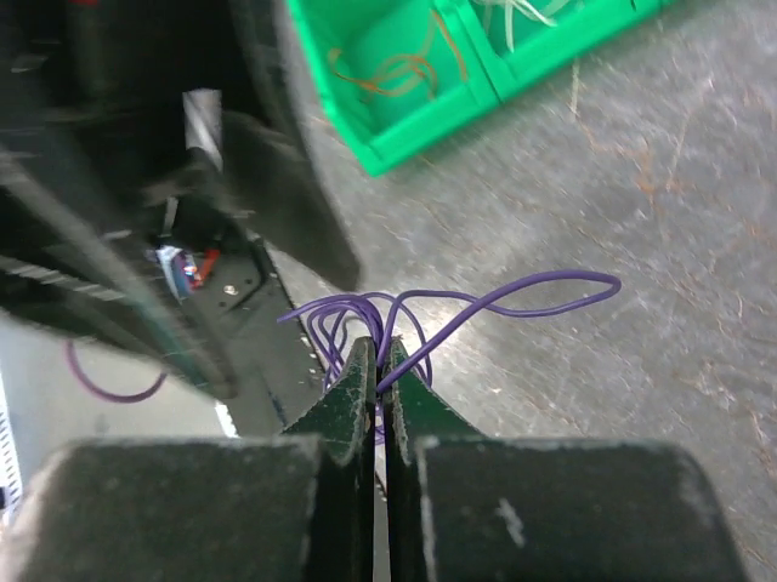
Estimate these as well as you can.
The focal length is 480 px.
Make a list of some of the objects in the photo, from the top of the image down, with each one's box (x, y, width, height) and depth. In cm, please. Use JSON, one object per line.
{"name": "green plastic bin", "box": [289, 0, 209, 176], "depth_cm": 43.7}
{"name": "green plastic bin", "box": [439, 0, 234, 101], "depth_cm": 34.3}
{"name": "orange cable", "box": [328, 10, 139, 89], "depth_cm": 44.2}

